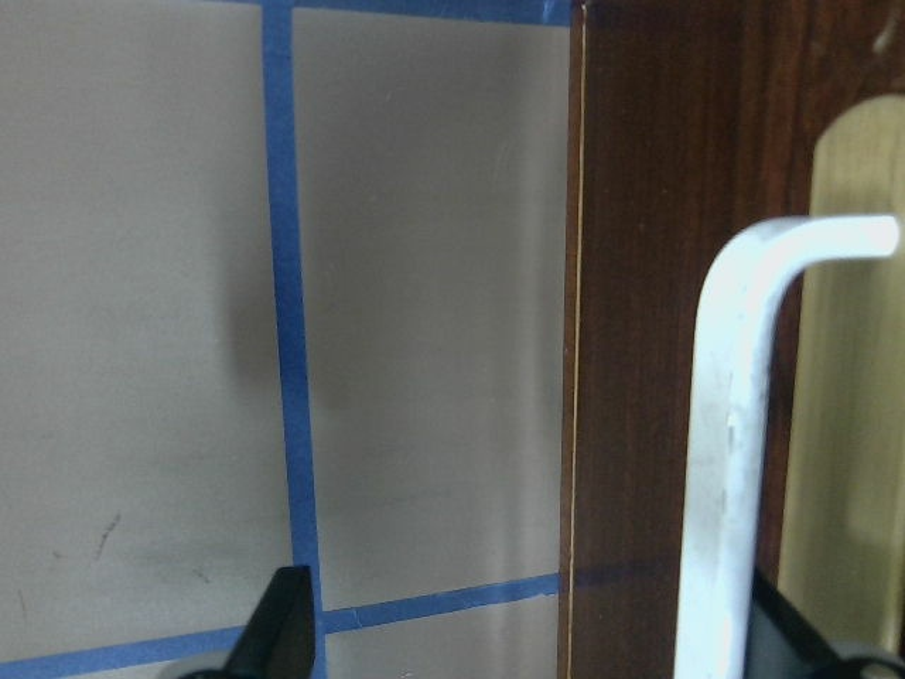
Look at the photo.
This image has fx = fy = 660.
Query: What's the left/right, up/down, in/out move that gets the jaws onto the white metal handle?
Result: Right by 4.2 cm, then up by 7.5 cm, then back by 3.3 cm.
